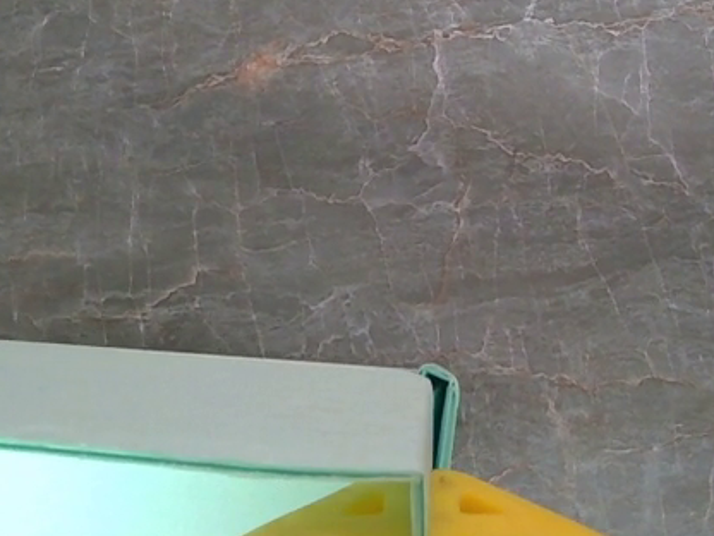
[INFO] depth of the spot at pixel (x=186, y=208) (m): 0.228
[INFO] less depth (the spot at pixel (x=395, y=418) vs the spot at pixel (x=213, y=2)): spot at pixel (x=395, y=418)
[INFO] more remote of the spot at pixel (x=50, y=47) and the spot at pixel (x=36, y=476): spot at pixel (x=50, y=47)
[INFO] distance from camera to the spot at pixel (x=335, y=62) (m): 0.231
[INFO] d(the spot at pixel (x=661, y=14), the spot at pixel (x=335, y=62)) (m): 0.114
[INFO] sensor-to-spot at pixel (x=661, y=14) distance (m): 0.218
